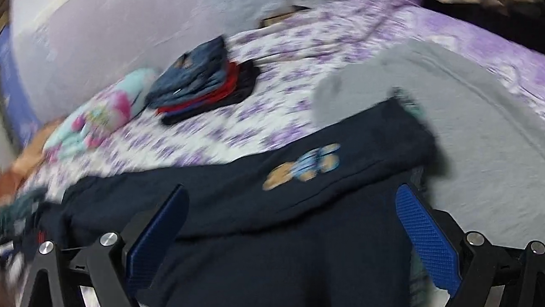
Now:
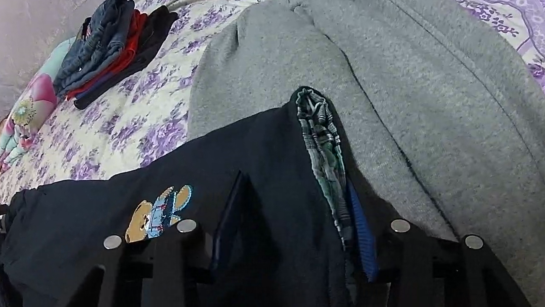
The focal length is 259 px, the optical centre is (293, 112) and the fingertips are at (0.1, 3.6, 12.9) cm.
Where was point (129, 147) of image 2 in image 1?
[250, 144]
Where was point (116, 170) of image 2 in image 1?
[240, 155]
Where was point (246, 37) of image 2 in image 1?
[346, 85]
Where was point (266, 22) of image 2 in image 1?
[360, 75]
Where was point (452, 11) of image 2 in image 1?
[481, 75]
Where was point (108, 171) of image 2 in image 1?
[227, 158]
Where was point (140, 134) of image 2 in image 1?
[260, 136]
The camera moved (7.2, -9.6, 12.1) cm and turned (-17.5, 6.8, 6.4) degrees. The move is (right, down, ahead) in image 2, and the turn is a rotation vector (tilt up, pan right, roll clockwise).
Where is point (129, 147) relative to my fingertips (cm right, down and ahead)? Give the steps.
Same point in image 1: (250, 144)
Lens distortion: too large to triangulate
Depth ≈ 24.0 cm
Right of the camera ≈ -17.8 cm
Down from the camera ≈ 3.8 cm
From the fingertips = (right, down, depth) - fingertips = (-17.8, 3.8, 24.0) - (0.1, 3.6, 12.9) = (-17.9, 0.2, 11.1) cm
Would the fingertips close on that exact spot? no
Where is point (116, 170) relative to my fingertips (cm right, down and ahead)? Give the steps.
Same point in image 1: (240, 155)
Lens distortion: too large to triangulate
Depth ≈ 22.3 cm
Right of the camera ≈ -18.7 cm
Down from the camera ≈ 6.1 cm
From the fingertips = (right, down, depth) - fingertips = (-18.7, 6.1, 22.3) - (0.1, 3.6, 12.9) = (-18.8, 2.5, 9.4) cm
Would the fingertips close on that exact spot? no
